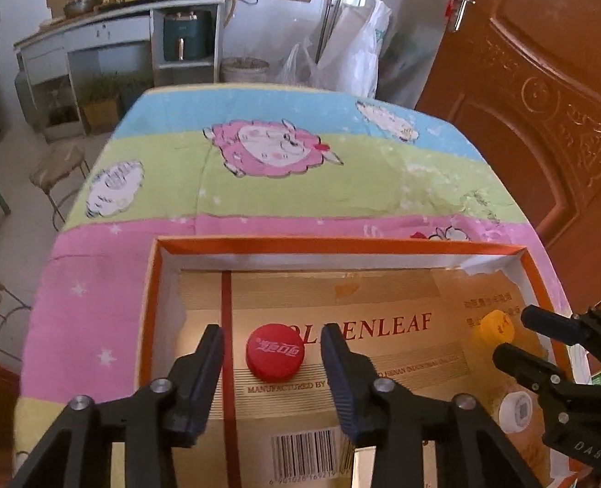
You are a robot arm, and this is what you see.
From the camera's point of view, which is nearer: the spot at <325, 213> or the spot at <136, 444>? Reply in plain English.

Going with the spot at <136, 444>.

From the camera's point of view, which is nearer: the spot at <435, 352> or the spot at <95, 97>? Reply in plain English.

Going with the spot at <435, 352>.

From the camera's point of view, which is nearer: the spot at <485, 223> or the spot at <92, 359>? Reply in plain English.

Going with the spot at <92, 359>.

